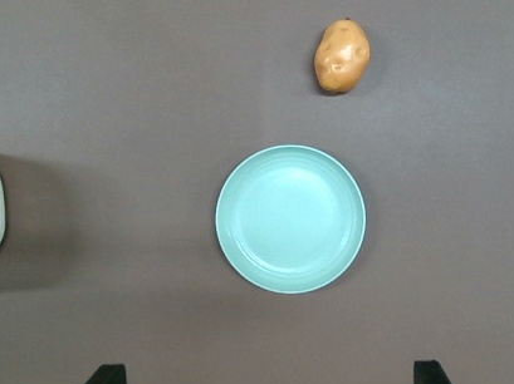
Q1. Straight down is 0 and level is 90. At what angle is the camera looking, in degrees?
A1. 7

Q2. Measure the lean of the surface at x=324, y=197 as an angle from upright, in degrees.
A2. 86

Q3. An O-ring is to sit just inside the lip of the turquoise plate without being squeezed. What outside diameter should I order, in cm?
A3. 18.3

